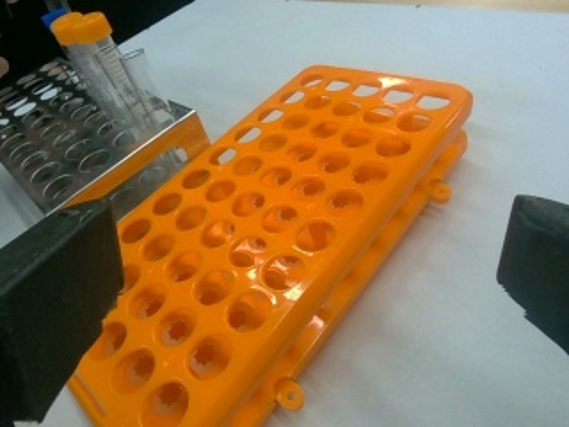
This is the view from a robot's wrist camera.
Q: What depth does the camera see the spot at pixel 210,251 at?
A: approximately 7.2 inches
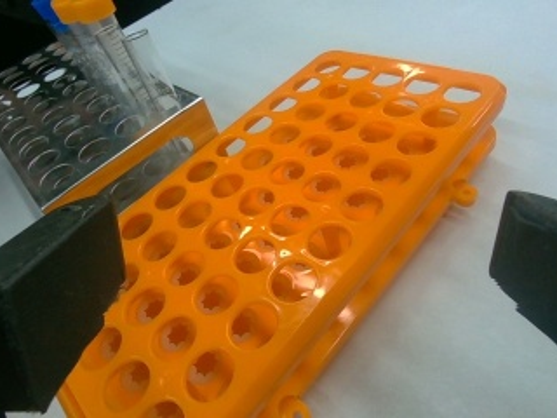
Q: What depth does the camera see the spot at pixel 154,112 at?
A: approximately 8.4 inches
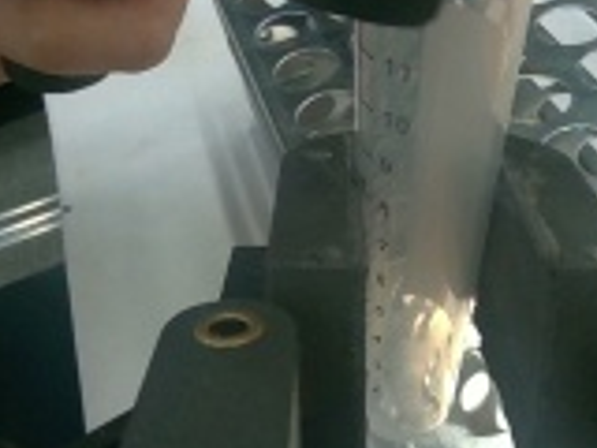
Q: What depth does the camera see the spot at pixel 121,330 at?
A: approximately 10.9 inches
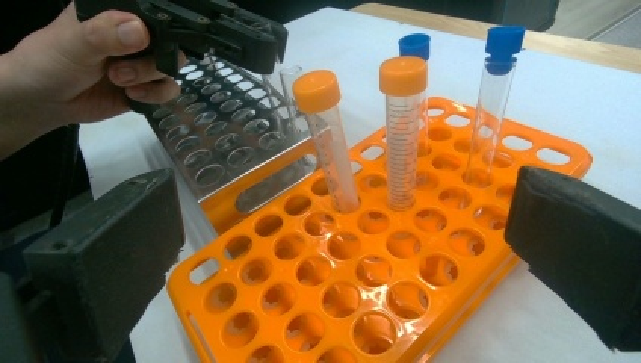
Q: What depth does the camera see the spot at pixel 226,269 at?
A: approximately 7.2 inches
